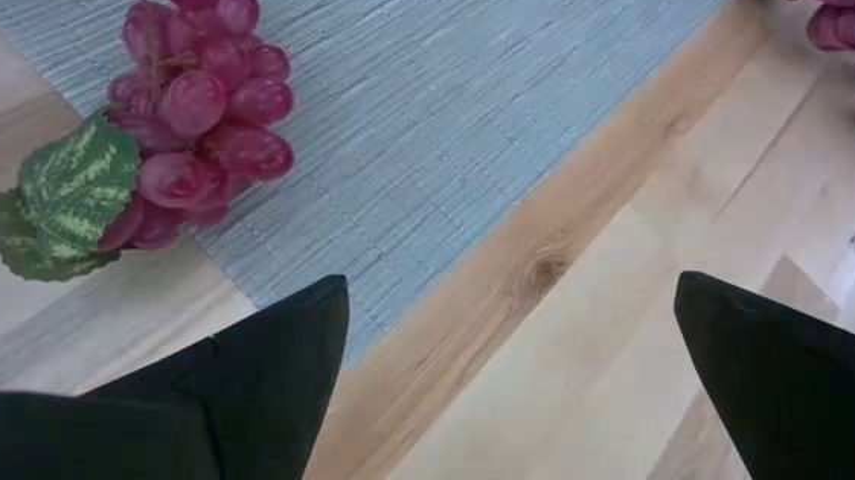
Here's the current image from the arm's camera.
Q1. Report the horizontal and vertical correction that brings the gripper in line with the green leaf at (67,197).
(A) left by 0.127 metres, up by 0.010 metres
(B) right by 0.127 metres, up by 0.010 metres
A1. A

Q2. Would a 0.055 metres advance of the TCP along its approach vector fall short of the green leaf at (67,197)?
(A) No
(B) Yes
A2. A

